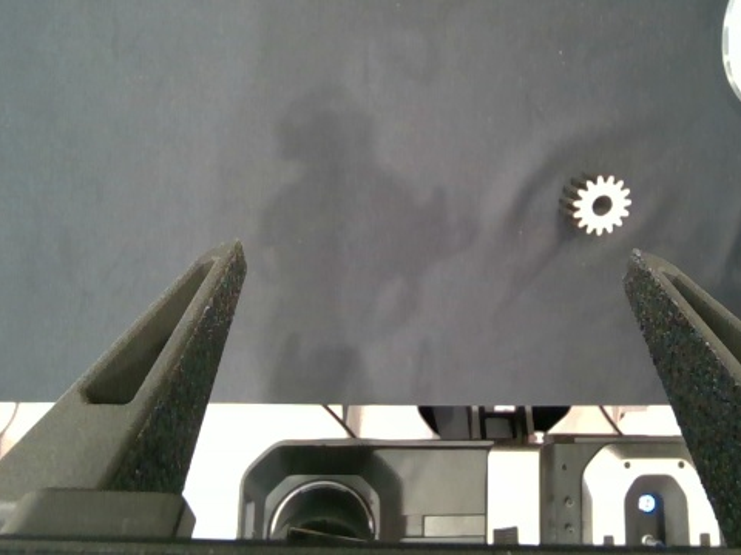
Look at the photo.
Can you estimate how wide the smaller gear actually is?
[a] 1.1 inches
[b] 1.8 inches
[b]
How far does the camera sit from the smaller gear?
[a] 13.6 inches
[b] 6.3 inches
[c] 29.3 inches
[a]
